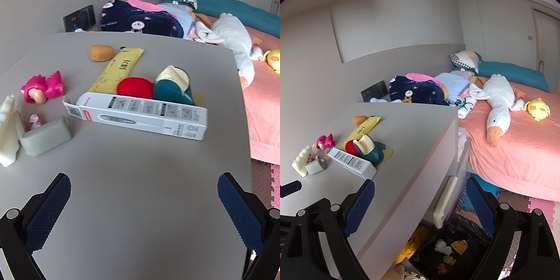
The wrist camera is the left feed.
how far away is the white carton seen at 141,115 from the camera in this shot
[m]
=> 0.183 m.
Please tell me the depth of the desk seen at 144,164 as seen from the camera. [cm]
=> 18.0 cm.
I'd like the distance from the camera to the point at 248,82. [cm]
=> 66.1 cm.
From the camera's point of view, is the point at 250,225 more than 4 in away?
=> No.
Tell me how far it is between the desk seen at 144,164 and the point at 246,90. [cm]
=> 74.7 cm.
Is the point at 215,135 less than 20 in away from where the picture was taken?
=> Yes.
